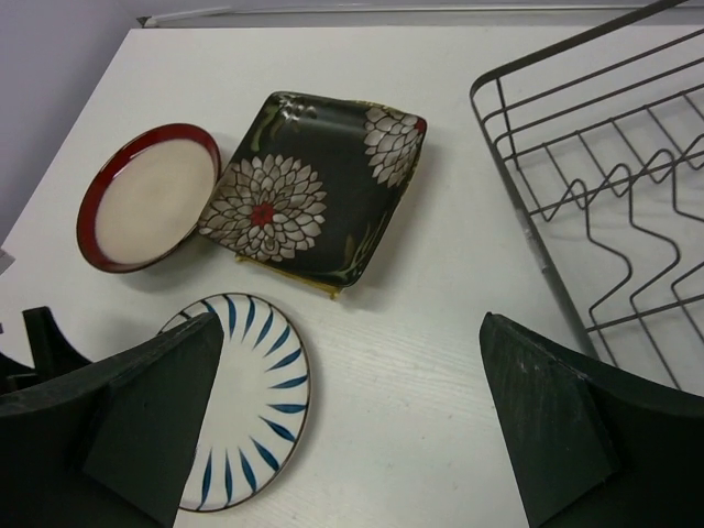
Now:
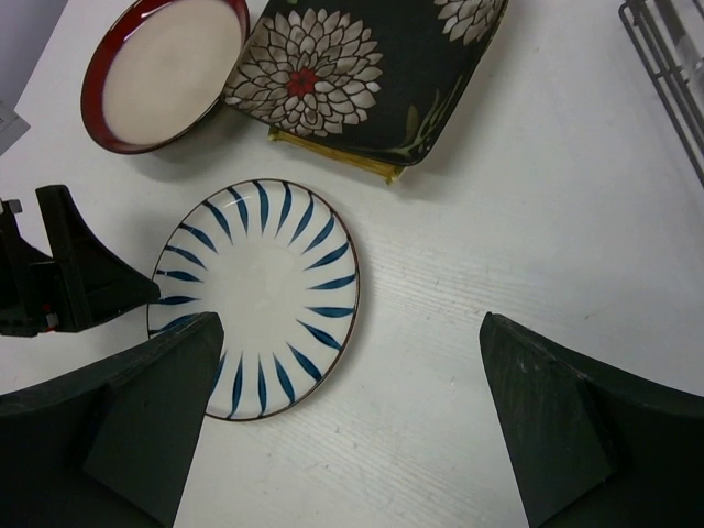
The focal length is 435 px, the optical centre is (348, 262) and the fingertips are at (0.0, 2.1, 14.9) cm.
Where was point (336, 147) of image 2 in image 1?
[288, 271]
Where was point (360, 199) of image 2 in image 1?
[311, 310]
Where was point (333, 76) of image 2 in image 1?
[288, 209]
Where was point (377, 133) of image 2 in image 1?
[322, 258]
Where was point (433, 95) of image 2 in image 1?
[365, 227]
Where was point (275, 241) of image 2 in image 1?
[241, 346]
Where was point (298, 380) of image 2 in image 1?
[259, 470]
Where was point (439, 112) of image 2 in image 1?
[369, 242]
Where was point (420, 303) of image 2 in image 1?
[362, 398]
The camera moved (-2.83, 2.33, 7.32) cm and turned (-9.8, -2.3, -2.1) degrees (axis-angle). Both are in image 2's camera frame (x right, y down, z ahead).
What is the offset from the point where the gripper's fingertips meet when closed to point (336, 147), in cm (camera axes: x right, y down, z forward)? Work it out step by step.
In image 1: (288, 271)
Lens distortion: small
Without the rotation = (288, 271) rotated by (9.8, 2.3, 2.1) degrees = (306, 194)
Shift in y = 194 - 147 = 47 px
Pixels from centre = 194 - 262 = -68 px
Depth = (focal length * move down - pixels from centre * move ahead) / shift = (435 * 2.33 - (-68) * 7.32) / 47 = (1013.55 - (-497.76)) / 47 = 1511.31 / 47 = 32.2 cm
Right of the camera = (x - centre x) * depth / focal length = (336 - 348) * 32.2 / 435 = -0.9 cm
Down from the camera = (y - centre y) * depth / focal length = (147 - 262) * 32.2 / 435 = -8.5 cm
From the fingertips = (right, down, depth) - fingertips = (-0.9, -8.5, 32.2) - (0.0, 2.1, 14.9) = (-0.9, -10.6, 17.3) cm
Between the fingers? no
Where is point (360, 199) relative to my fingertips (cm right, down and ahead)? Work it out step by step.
In image 1: (311, 310)
Lens distortion: small
Without the rotation = (311, 310) rotated by (9.8, 2.3, 2.1) degrees = (328, 234)
Shift in y = 234 - 199 = 35 px
Pixels from centre = 234 - 262 = -28 px
Depth = (focal length * move down - pixels from centre * move ahead) / shift = (435 * 2.33 - (-28) * 7.32) / 35 = (1013.55 - (-204.96)) / 35 = 1218.51 / 35 = 34.8 cm
Right of the camera = (x - centre x) * depth / focal length = (360 - 348) * 34.8 / 435 = 1.0 cm
Down from the camera = (y - centre y) * depth / focal length = (199 - 262) * 34.8 / 435 = -5.0 cm
From the fingertips = (right, down, depth) - fingertips = (1.0, -5.0, 34.8) - (0.0, 2.1, 14.9) = (1.0, -7.1, 19.9) cm
Between the fingers? no
